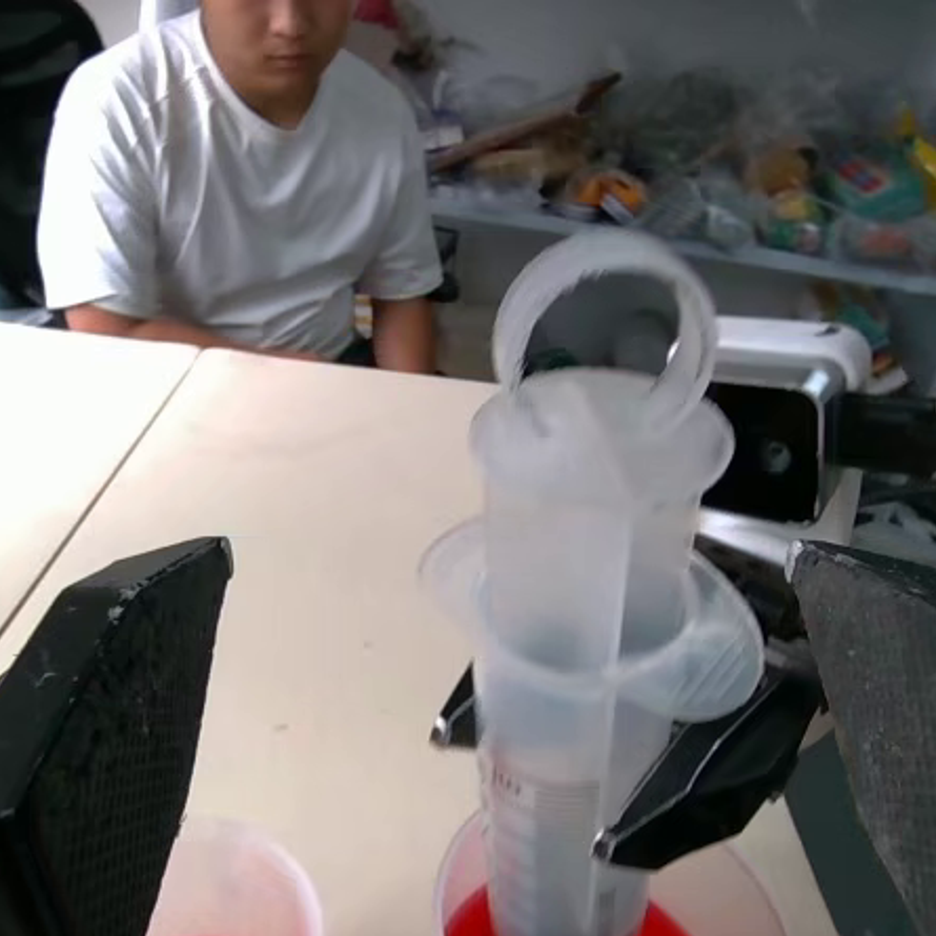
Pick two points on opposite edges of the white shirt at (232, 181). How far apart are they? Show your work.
True span ≈ 46.9 cm
Endpoints: (52, 146), (430, 220)
Apparent span = √((430 − 52)² + (220 − 146)²) = 385 px
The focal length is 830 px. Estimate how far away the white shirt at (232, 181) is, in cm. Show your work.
Distance from the camera = focal length × true span ÷ apparent span = 830 × 46.9 ÷ 385 = 101.1 cm
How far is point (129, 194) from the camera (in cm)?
88.1
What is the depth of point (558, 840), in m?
0.153
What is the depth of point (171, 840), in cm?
8.3
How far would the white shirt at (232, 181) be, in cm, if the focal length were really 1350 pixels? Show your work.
Distance from the camera = focal length × true span ÷ apparent span = 1350 × 46.9 ÷ 385 = 164.5 cm
